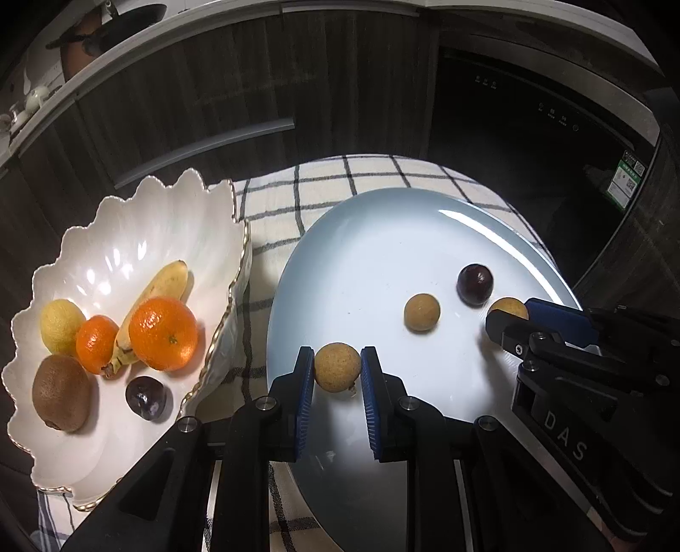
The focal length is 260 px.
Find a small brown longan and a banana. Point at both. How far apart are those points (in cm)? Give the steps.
Small brown longan: pixel (421, 311), depth ≈ 15.5 cm
Banana: pixel (171, 278), depth ≈ 17.2 cm
Difference in the image plane ≈ 18.1 cm
Depth difference = 17.2 - 15.5 = 1.7 cm
Total distance = sqrt(difference in the image plane^2 + depth difference^2) = sqrt(18.1^2 + 1.7^2) = 18.2 cm
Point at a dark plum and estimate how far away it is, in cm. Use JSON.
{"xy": [145, 393], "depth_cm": 11.9}
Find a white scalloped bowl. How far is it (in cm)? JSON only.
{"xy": [211, 246], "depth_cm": 19.1}
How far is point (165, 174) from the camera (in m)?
0.599
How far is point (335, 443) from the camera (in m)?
0.124
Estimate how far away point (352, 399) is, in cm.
14.2
